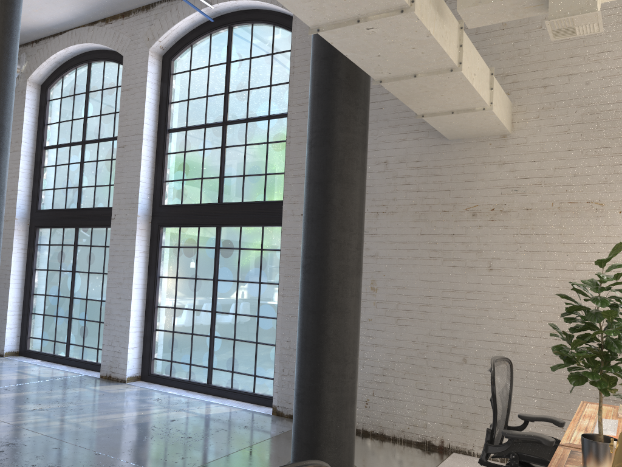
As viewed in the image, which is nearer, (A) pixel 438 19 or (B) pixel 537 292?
(A) pixel 438 19

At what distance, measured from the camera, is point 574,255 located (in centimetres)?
468

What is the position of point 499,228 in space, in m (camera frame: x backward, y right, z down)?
(-5.02, 1.76, -0.12)

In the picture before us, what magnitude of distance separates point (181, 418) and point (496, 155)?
4226mm

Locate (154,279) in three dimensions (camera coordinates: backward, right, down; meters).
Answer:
(-7.68, -2.23, 0.54)

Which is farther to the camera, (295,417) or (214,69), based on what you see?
(214,69)

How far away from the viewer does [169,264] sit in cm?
765

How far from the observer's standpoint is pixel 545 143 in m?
4.87

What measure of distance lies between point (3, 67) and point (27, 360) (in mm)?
8176

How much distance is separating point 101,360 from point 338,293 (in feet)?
17.7

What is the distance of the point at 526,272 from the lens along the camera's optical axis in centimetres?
487

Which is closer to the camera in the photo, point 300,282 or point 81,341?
point 300,282

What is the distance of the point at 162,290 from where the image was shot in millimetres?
7672

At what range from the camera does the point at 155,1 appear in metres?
7.74

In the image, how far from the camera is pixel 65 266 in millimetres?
8870

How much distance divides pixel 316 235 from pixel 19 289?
706 cm

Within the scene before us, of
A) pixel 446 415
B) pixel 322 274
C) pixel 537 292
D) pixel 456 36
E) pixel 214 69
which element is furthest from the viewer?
pixel 214 69

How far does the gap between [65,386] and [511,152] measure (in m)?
6.13

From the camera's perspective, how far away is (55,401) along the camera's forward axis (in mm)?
6288

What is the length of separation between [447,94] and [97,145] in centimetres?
647

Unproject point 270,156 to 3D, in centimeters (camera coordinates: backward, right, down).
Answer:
(-687, -52, -109)

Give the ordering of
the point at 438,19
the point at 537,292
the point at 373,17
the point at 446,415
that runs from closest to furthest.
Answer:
the point at 373,17 → the point at 438,19 → the point at 537,292 → the point at 446,415

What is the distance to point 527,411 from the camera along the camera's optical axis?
4772 mm
